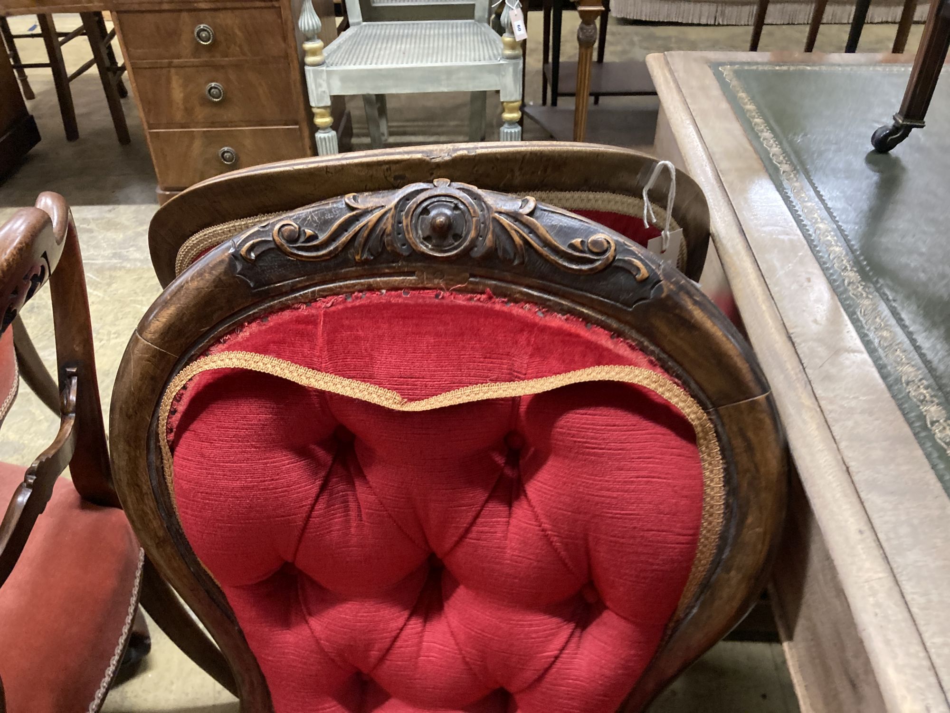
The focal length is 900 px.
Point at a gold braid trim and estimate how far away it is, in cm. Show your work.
Position in the image: (485, 393)
Endpoints: (185, 367), (721, 462)
Apparent size = √((721 − 185)² + (462 − 367)²) = 544 px
Actual size ≈ 36.1 cm
Distance from the camera = focal length × actual size / apparent size = 900 × 36.1 / 544 = 59.7 cm
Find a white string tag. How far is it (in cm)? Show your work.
Position in the image: (666, 235)
Endpoints: (658, 161), (666, 260)
Apparent size = √((666 − 658)² + (260 − 161)²) = 99 px
Actual size ≈ 7.6 cm
Distance from the camera = focal length × actual size / apparent size = 900 × 7.6 / 99 = 69.1 cm
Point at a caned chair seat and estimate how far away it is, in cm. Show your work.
Position in the image: (415, 44)
Endpoints: (326, 48), (500, 41)
Apparent size = √((500 − 326)² + (48 − 41)²) = 174 px
Actual size ≈ 38.9 cm
Distance from the camera = focal length × actual size / apparent size = 900 × 38.9 / 174 = 201.2 cm
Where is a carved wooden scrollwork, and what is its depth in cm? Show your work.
Position in the image: (440, 230)
Endpoints: (243, 241), (645, 267)
Apparent size = √((645 − 243)² + (267 − 241)²) = 403 px
Actual size ≈ 25.2 cm
Distance from the camera = focal length × actual size / apparent size = 900 × 25.2 / 403 = 56.3 cm
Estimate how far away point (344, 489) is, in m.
0.66
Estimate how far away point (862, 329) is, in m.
0.78
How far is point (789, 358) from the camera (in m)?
0.73
